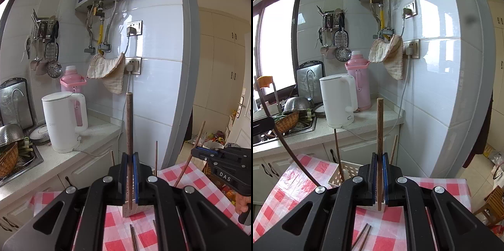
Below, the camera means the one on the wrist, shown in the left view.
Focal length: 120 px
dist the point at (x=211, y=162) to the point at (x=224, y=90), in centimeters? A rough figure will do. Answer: about 226 centimeters
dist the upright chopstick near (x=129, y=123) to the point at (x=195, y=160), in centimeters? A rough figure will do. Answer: about 194 centimeters
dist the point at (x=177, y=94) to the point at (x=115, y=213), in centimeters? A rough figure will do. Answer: about 54 centimeters
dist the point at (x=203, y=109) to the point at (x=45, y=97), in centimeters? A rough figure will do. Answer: about 235 centimeters
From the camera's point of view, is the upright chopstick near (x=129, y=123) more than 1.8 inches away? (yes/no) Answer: yes
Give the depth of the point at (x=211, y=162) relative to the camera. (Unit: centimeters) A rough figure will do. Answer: about 14 centimeters
